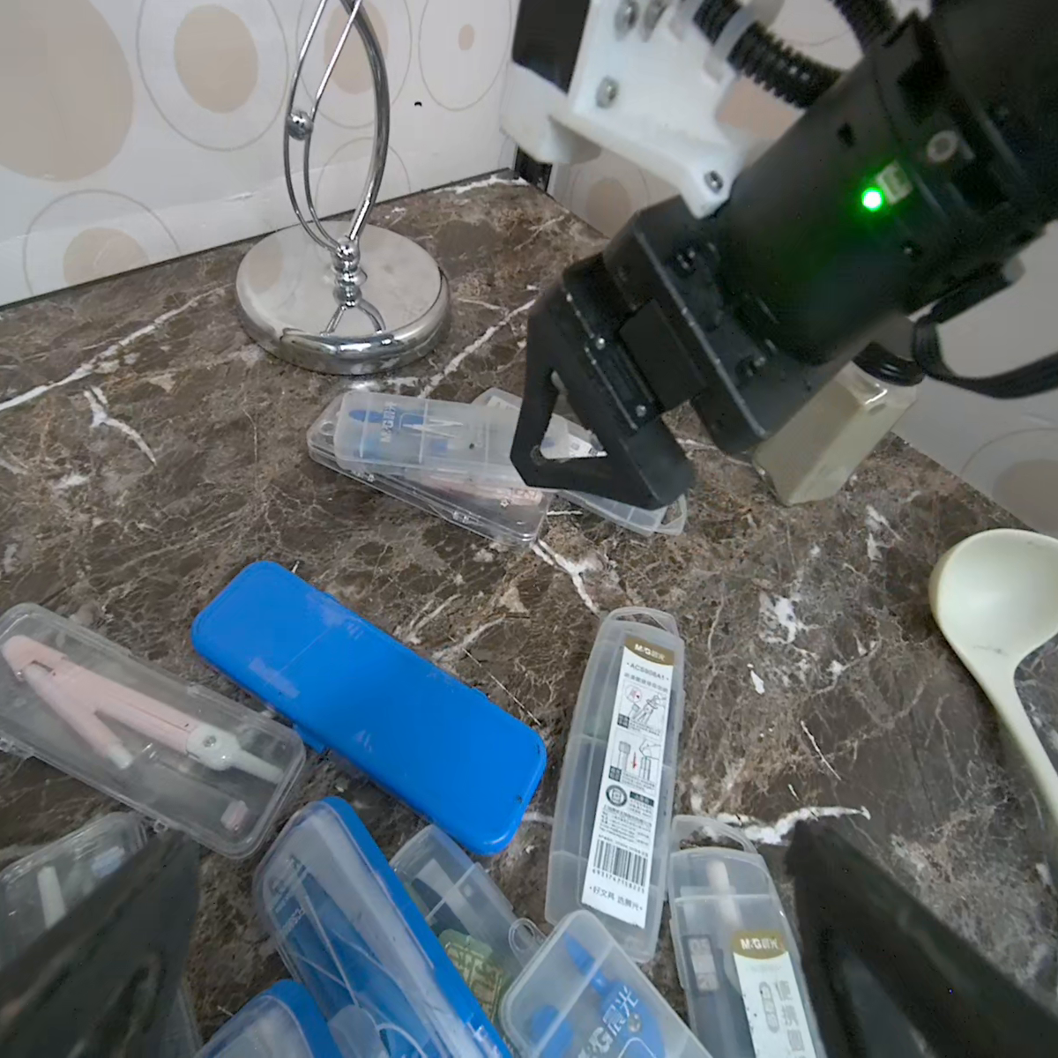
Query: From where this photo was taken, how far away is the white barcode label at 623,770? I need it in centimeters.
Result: Somewhere near 24.3 centimeters.
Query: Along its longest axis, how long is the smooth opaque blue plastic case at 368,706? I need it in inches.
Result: About 6.2 inches, I think.
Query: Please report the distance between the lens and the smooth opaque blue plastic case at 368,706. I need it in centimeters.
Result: About 24.3 centimeters from the camera.
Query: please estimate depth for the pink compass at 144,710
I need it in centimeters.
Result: It's about 23.3 centimeters away.
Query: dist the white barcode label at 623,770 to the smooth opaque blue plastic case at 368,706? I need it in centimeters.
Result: ~10.8 centimeters
